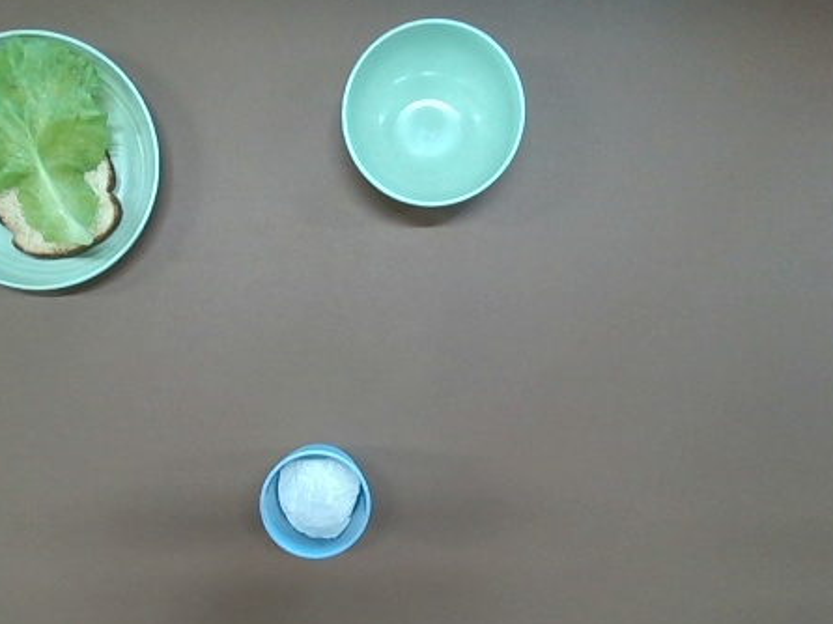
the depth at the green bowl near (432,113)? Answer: 56.9cm.
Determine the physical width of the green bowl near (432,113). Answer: 13.5cm.
